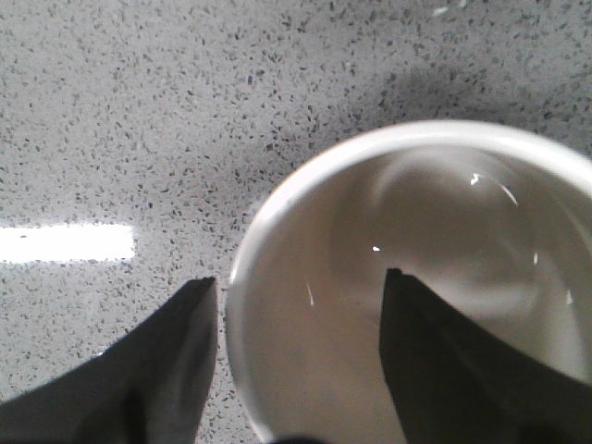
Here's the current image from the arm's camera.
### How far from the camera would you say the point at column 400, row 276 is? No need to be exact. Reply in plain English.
Roughly 11 centimetres.

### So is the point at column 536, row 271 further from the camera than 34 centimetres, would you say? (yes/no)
No

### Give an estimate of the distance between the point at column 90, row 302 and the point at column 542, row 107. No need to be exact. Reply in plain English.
Somewhere around 21 centimetres.

